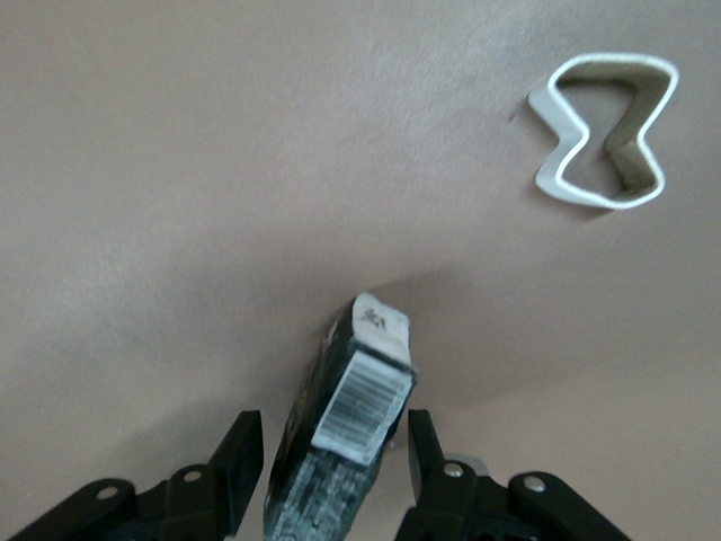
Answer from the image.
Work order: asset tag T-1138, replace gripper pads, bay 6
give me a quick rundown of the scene A dark packet with a barcode label sits at the bottom centre, between two black gripper fingers. A white hollow shape with pinched-in sides lies at the upper right. Both are on a plain, slightly shiny beige-grey surface.
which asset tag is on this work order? The asset tag is T-1138.
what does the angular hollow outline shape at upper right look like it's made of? Probably plastic
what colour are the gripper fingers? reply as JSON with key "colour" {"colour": "black"}
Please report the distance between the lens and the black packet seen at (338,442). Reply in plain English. 129mm or so.
